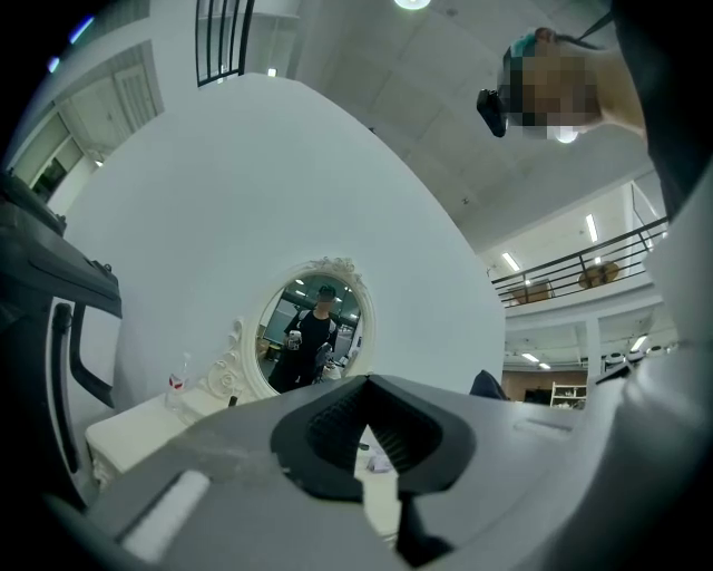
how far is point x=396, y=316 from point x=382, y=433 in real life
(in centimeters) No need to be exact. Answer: 79 centimeters
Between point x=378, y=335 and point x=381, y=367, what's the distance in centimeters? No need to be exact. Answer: 15 centimeters
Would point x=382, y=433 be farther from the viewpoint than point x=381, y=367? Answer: nope
